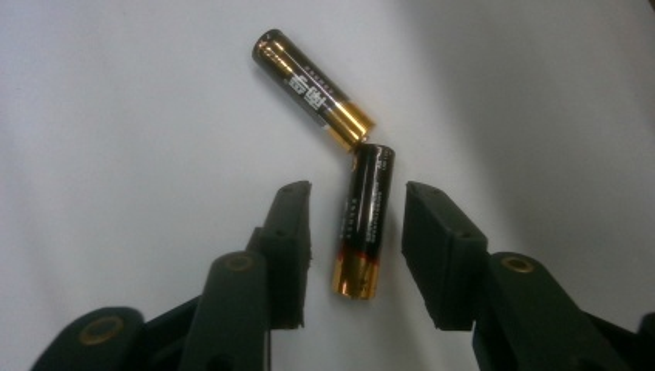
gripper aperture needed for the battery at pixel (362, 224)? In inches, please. About 0.5 inches.
